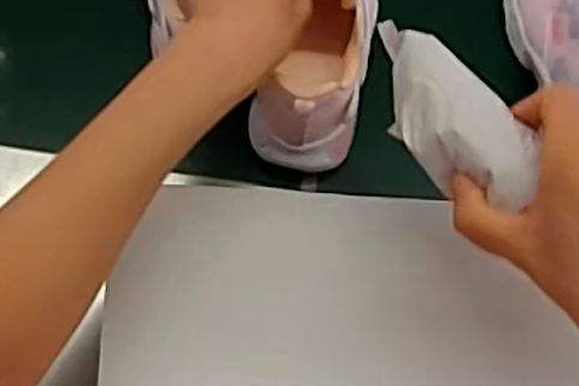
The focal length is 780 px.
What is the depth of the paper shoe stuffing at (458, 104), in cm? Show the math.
Edges: (378, 26), (536, 191)
Physical size: about 11.9 cm
Apparent size = sqrt((536 - 378)^2 + (191 - 26)^2) = 228 px
Depth = focal length * physical size / apparent size = 780 * 11.9 / 228 = 40.7 cm
